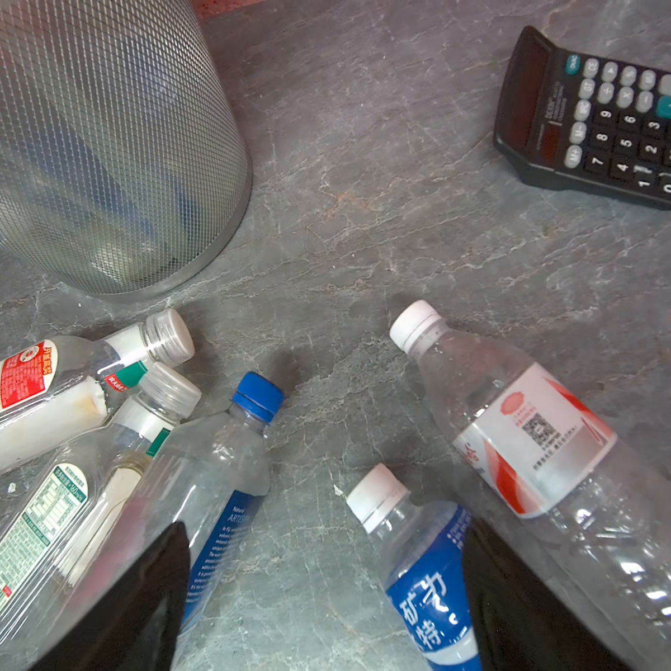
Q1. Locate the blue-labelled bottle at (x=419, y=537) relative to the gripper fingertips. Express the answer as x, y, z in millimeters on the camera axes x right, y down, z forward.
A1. 50, 48, 93

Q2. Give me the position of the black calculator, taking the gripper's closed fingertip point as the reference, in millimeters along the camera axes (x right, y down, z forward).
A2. 210, -194, 190

